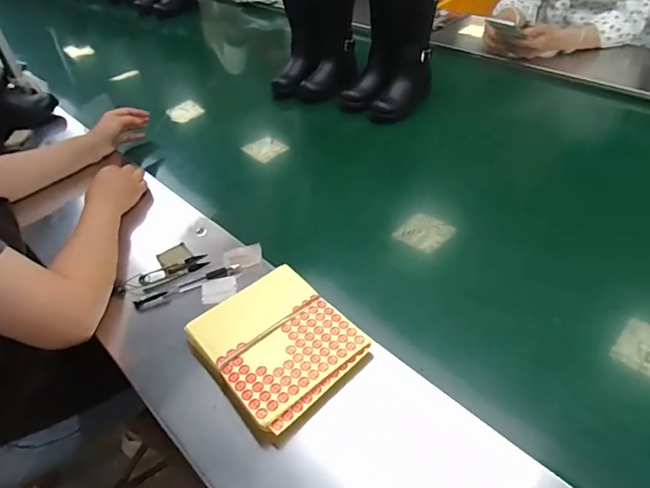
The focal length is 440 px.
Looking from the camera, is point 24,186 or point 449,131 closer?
point 24,186

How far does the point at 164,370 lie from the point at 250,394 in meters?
0.140

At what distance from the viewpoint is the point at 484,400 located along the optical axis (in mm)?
1531

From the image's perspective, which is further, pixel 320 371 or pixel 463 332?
pixel 463 332

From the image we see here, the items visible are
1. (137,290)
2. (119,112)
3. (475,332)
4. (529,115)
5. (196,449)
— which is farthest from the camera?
(475,332)

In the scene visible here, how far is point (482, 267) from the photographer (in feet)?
4.977

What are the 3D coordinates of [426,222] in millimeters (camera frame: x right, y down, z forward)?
(369, -77, 1626)

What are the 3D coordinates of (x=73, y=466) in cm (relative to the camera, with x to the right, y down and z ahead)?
(-62.4, 55.1, 108.4)

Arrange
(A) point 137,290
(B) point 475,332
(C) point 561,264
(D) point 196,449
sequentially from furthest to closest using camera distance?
(B) point 475,332
(C) point 561,264
(A) point 137,290
(D) point 196,449

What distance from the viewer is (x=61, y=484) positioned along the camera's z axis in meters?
1.092

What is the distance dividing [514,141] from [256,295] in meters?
1.055

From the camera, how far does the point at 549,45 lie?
1.079 metres

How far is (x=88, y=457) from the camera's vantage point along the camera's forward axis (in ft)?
3.559

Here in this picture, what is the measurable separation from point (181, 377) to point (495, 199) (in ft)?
3.910

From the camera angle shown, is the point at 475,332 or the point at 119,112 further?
the point at 475,332

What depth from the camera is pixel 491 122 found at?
1.310 meters

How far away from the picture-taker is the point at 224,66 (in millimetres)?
2618

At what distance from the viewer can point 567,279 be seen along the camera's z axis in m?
1.394

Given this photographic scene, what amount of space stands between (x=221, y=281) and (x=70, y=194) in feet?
1.601

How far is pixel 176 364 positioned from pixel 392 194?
1.131 m

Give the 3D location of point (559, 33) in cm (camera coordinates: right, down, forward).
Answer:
(55.5, -50.0, 107.0)

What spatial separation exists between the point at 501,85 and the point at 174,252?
100.2 centimetres

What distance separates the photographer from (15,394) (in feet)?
2.277
